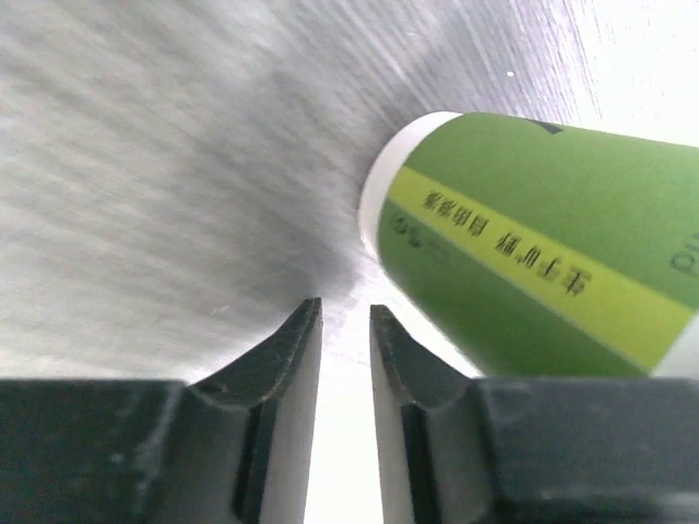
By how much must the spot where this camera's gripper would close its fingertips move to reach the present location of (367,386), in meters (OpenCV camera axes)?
(0.010, 0.040, 0.049)

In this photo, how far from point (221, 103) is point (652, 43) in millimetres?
201

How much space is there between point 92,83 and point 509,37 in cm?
12.7

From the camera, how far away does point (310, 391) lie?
0.127 metres

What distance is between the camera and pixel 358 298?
16.5cm

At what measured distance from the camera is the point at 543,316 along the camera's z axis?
0.270 ft

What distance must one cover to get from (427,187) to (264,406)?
7.3cm

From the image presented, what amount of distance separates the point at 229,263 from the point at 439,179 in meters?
0.064

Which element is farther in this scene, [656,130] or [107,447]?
[656,130]

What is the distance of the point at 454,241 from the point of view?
0.337ft

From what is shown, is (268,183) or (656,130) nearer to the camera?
(268,183)

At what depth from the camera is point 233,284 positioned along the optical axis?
12.9cm

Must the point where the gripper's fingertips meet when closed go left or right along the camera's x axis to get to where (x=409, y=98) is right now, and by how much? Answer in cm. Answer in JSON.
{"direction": "right", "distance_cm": 2.1}

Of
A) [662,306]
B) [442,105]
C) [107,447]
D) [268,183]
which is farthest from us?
[442,105]

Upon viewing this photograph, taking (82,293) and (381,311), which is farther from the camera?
(381,311)

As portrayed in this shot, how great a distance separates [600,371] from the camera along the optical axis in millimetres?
73

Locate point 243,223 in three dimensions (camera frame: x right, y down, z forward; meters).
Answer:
(-0.031, -0.011, 0.121)

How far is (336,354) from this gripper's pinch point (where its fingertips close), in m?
0.032

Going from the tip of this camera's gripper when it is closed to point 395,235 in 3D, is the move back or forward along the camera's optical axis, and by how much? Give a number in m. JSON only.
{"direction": "back", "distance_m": 0.027}

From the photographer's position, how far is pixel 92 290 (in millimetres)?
106

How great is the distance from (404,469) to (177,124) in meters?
0.087

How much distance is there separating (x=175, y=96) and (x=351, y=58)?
4.7cm

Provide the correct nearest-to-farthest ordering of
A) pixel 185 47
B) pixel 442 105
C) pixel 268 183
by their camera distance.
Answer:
1. pixel 185 47
2. pixel 268 183
3. pixel 442 105

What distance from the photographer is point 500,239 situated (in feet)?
0.303

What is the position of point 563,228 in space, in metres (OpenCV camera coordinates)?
(0.041, -0.006, 0.083)

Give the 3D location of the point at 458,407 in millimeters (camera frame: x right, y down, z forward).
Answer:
(10, 14, 41)

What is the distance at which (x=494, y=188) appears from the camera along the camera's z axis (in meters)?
0.098
